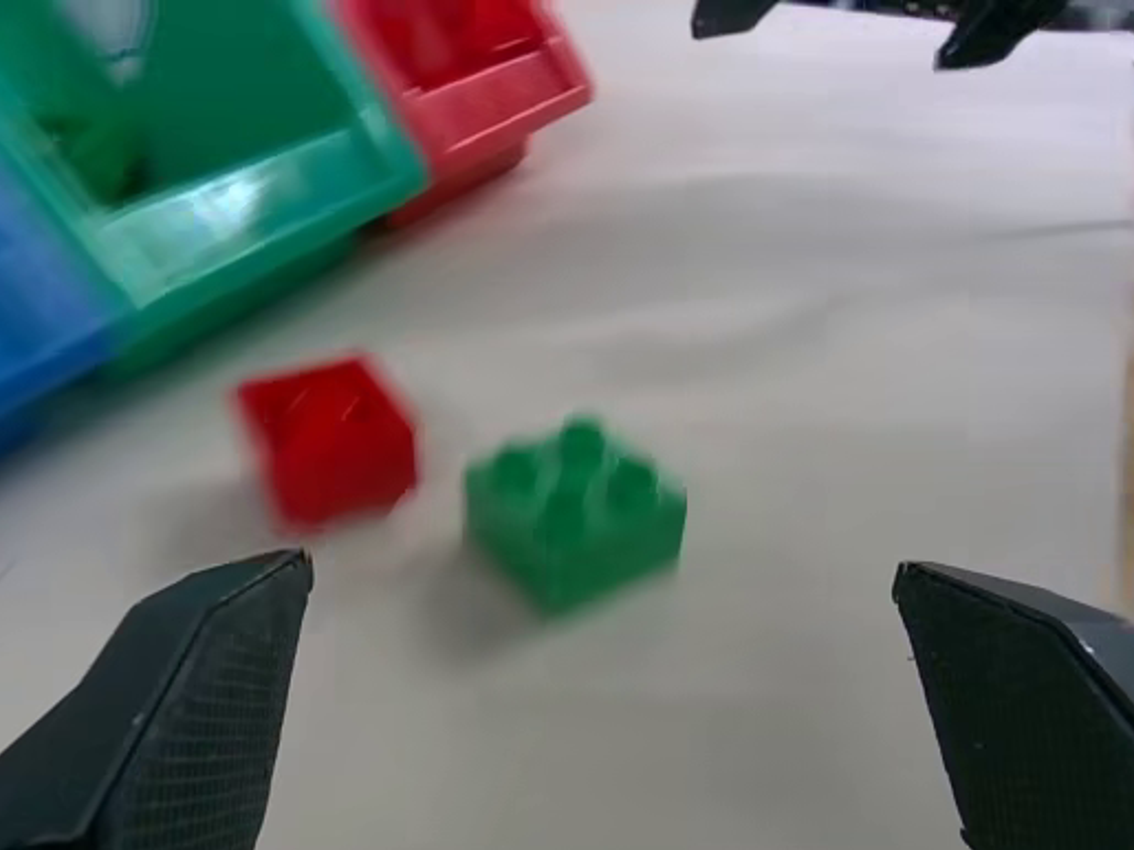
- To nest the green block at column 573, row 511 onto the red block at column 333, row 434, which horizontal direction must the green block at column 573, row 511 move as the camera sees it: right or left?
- Left.
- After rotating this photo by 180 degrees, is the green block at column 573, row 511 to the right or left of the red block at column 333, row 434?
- Left.
